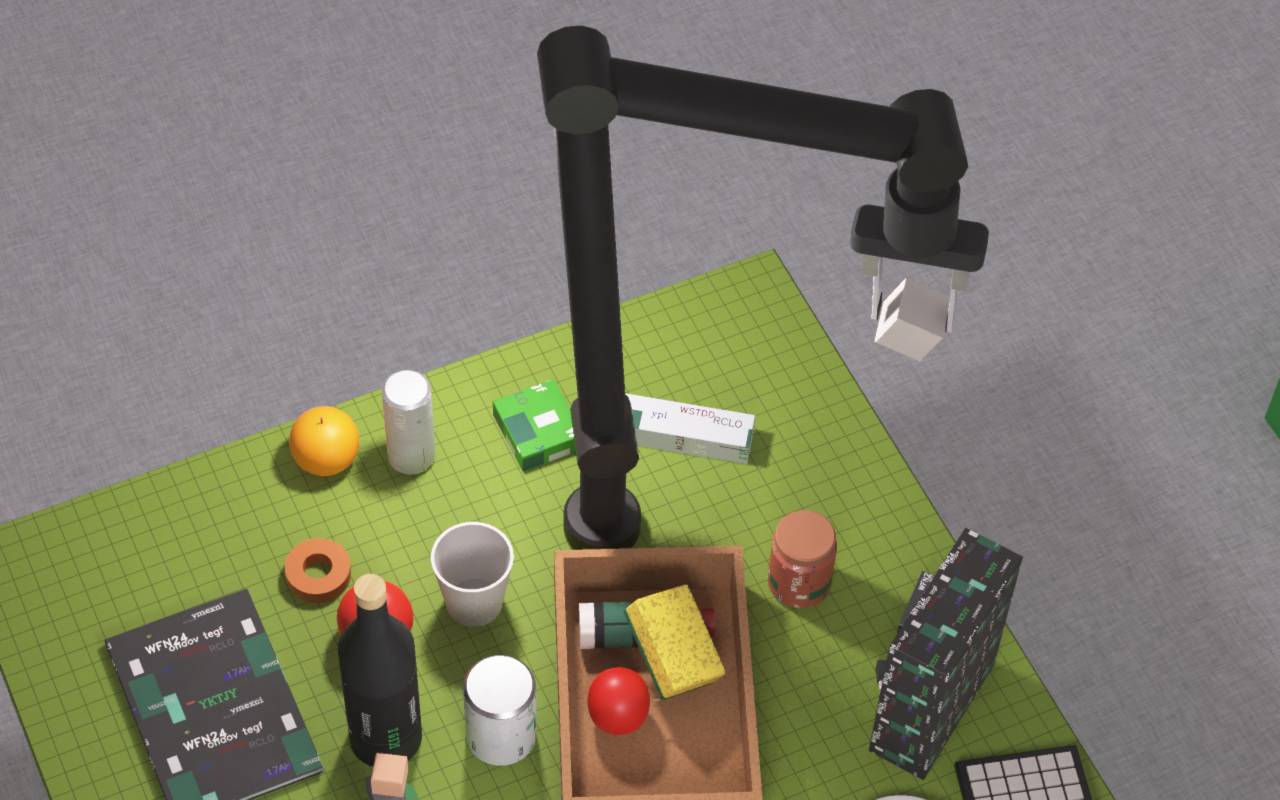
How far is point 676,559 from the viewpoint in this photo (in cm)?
292.9

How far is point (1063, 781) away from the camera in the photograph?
2844 millimetres

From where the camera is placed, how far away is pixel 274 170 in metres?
4.183

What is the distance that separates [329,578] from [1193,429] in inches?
59.49

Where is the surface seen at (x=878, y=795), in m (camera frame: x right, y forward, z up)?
(0.247, 2.848, -0.409)

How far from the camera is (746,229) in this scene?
414.1cm

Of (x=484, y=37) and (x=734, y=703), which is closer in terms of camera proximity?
(x=734, y=703)

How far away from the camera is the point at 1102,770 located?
3.635m

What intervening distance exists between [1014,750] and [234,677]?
82.3cm

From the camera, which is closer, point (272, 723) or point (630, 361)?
point (272, 723)

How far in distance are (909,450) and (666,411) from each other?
3.007 ft

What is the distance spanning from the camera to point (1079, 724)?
3673 mm

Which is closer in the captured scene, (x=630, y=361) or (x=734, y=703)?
(x=734, y=703)

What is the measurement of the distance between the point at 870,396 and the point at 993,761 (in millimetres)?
1176

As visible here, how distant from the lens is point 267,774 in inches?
111.49

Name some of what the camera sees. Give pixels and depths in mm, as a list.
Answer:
- can (500, 710): 2770 mm
- bottle (379, 678): 2698 mm

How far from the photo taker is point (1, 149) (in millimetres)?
4193

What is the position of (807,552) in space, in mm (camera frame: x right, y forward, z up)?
(176, 2899, -161)
